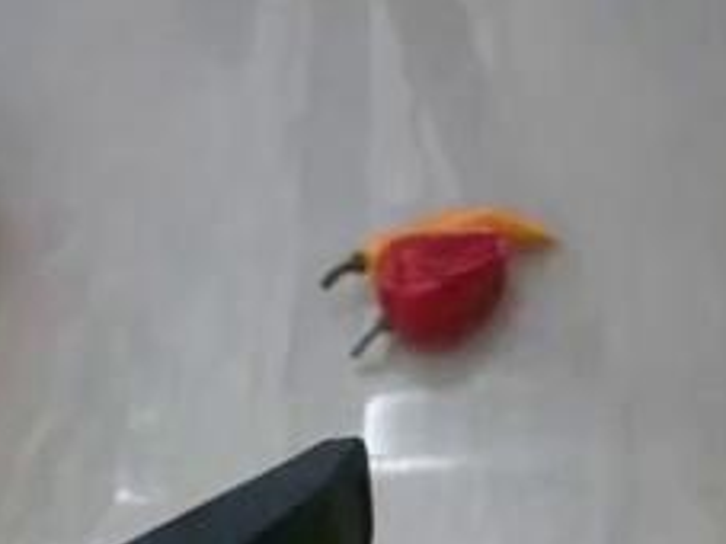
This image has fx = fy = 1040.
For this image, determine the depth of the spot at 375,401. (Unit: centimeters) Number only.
27.6
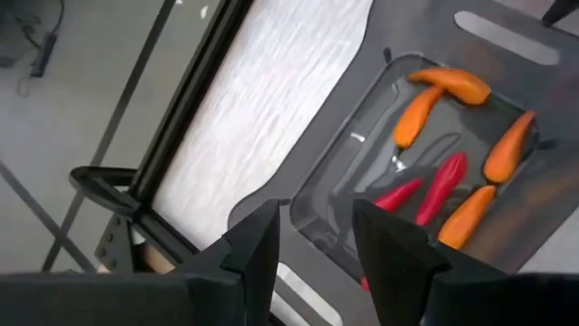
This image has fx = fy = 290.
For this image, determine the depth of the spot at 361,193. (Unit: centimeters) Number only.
24.2
